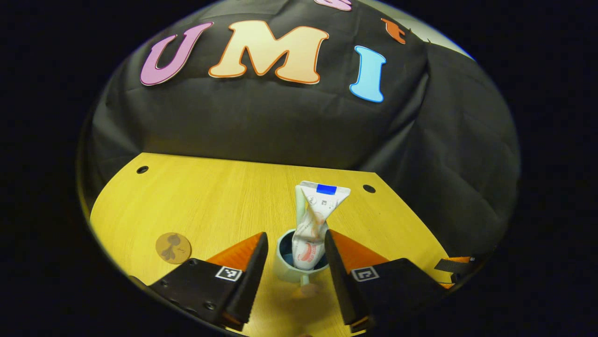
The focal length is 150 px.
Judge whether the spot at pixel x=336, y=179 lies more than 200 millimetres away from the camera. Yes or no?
Yes
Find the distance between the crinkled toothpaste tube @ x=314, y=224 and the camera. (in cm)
Depth: 13.9 centimetres.
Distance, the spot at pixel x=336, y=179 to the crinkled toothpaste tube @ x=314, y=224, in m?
Roughly 0.380 metres.
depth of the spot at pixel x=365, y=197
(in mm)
Somewhere near 425 millimetres.
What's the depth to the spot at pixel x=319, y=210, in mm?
It's roughly 138 millimetres from the lens.
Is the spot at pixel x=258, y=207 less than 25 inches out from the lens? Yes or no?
Yes
